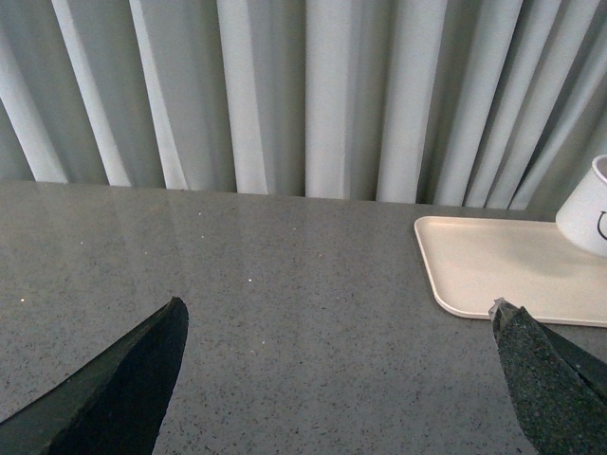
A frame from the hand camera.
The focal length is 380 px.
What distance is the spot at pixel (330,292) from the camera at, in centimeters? 47.5
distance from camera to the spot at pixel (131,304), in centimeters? 45.2
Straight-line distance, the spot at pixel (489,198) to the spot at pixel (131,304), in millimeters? 598
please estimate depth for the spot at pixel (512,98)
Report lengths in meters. 0.548
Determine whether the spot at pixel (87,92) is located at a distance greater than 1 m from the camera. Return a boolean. false
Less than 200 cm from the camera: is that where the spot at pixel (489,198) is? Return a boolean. true
